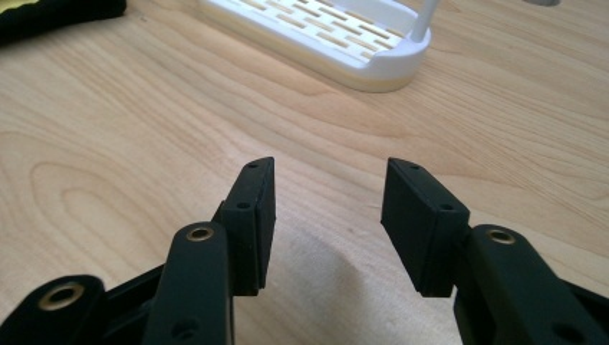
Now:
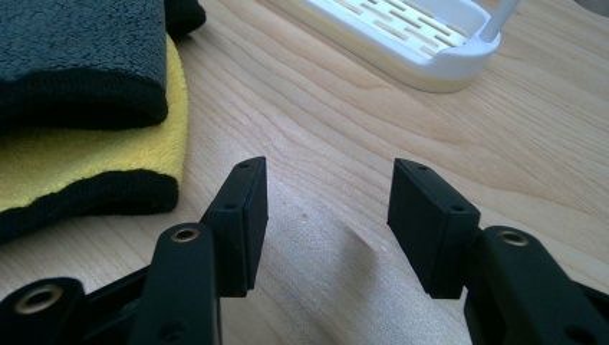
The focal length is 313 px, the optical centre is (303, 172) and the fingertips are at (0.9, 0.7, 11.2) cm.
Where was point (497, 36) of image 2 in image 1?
[427, 35]
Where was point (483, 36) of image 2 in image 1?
[413, 37]
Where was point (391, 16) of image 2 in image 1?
[333, 26]
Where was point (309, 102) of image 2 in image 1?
[259, 114]
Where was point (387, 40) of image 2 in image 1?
[329, 50]
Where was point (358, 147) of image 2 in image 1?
[306, 150]
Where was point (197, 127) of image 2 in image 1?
[155, 147]
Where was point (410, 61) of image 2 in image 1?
[351, 66]
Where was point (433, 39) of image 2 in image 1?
[372, 44]
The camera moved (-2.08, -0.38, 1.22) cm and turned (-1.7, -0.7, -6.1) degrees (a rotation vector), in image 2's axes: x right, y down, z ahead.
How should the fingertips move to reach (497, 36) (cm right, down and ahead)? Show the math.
Same point in image 1: (427, 35)
Lens distortion: small
With the camera's turn undone = (427, 35) rotated by (1.7, 0.7, 6.1) degrees = (448, 38)
Parallax in x = 448 − 497 = -49 px
Pixels from centre = 448 − 303 = 145 px
Depth = (focal length × move right − pixels from centre × move ahead) / parallax = (313 × (-2.08) − 145 × 1.22) / (-49) = (-651.04 − 176.9) / (-49) = -827.94 / (-49) = 16.9 cm
Right of the camera = (x − centre x) × depth / focal length = (497 − 303) × 16.9 / 313 = 10.5 cm
Down from the camera = (y − centre y) × depth / focal length = (36 − 172) × 16.9 / 313 = -7.3 cm
From the fingertips = (right, down, depth) − fingertips = (10.5, -7.3, 16.9) − (0.9, 0.7, 11.2) = (9.6, -8.0, 5.7) cm
Would the fingertips close on that exact spot? no
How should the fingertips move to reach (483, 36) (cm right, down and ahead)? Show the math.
Same point in image 1: (413, 37)
Lens distortion: small
With the camera's turn undone = (413, 37) rotated by (1.7, 0.7, 6.1) degrees = (433, 38)
Parallax in x = 433 − 483 = -50 px
Pixels from centre = 433 − 303 = 130 px
Depth = (focal length × move right − pixels from centre × move ahead) / parallax = (313 × (-2.08) − 130 × 1.22) / (-50) = (-651.04 − 158.6) / (-50) = -809.64 / (-50) = 16.2 cm
Right of the camera = (x − centre x) × depth / focal length = (483 − 303) × 16.2 / 313 = 9.3 cm
Down from the camera = (y − centre y) × depth / focal length = (36 − 172) × 16.2 / 313 = -7.0 cm
From the fingertips = (right, down, depth) − fingertips = (9.3, -7.0, 16.2) − (0.9, 0.7, 11.2) = (8.4, -7.7, 5.0) cm
Would the fingertips close on that exact spot? no
